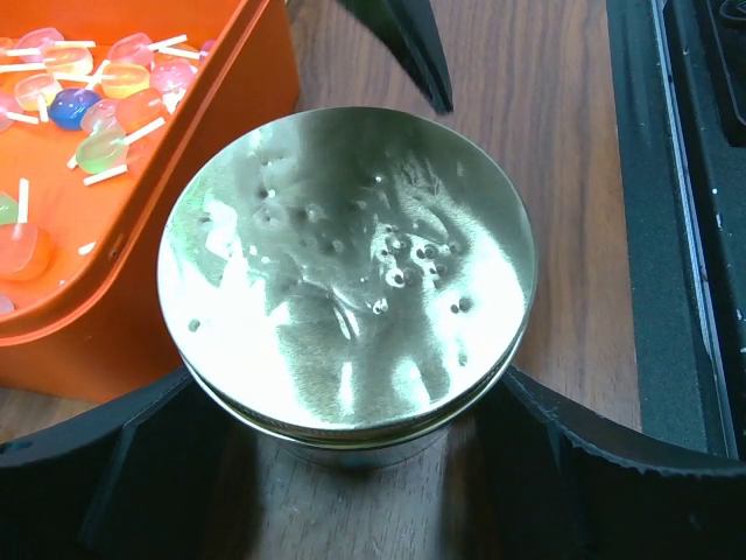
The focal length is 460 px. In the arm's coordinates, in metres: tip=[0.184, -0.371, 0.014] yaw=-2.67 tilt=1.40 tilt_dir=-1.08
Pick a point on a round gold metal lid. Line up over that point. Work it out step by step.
Round gold metal lid: pixel (347, 256)
Going straight down, the gripper lands at: (355, 358)
Gap right in the picture ≈ 0.005 m
Gap up in the picture ≈ -0.001 m
Picture right, in the arm's axes = (cos(yaw), sin(yaw)) = (cos(-2.67), sin(-2.67)) = (-0.891, -0.454)
Picture up, in the arm's axes = (-sin(yaw), cos(yaw)) = (0.454, -0.891)
Move = gap right · picture right + gap up · picture up = 0.005 · (-0.891, -0.454) + (-0.001) · (0.454, -0.891) = (-0.005, -0.001) m
Goal = tip + move = (0.184, -0.371) + (-0.005, -0.001) = (0.179, -0.372) m
Distance to move = √((-0.005)² + (-0.001)²) = 0.005 m
Lined up before the move (within 0.02 m)? 0.005 < 0.02, so yes
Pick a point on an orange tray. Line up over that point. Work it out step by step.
Orange tray: pixel (84, 335)
Going straight down, the gripper lands at: (355, 358)
Gap right in the picture ≈ -0.063 m
Gap up in the picture ≈ -0.009 m, after correcting for the viewing angle (in raw pixels, the point is above the landing spot)
Picture right, in the arm's axes = (cos(yaw), sin(yaw)) = (cos(-2.67), sin(-2.67)) = (-0.891, -0.454)
Picture up, in the arm's axes = (-sin(yaw), cos(yaw)) = (0.454, -0.891)
Move = gap right · picture right + gap up · picture up = -0.063 · (-0.891, -0.454) + (-0.009) · (0.454, -0.891) = (0.052, 0.037) m
Goal = tip + move = (0.184, -0.371) + (0.052, 0.037) = (0.236, -0.334) m
Distance to move = √(0.052² + 0.037²) = 0.064 m
Lined up before the move (within 0.02 m)? 0.064 ≥ 0.02, so no
